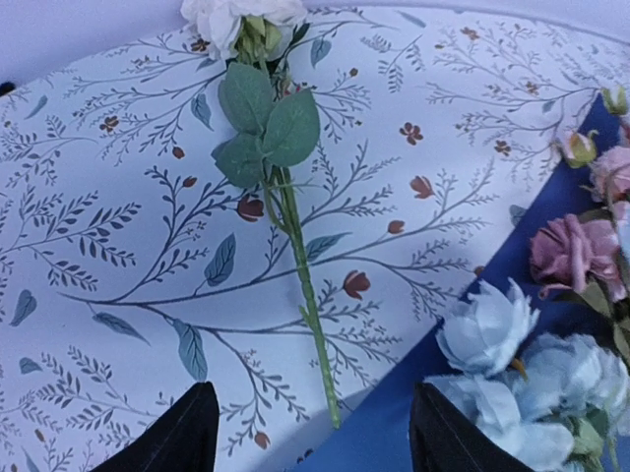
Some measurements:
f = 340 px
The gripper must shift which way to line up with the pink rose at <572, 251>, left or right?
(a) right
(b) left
a
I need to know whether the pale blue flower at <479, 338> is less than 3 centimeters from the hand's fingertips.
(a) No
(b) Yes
a
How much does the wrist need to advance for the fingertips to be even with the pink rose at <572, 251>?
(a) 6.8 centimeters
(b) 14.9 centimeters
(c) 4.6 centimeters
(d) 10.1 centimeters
a
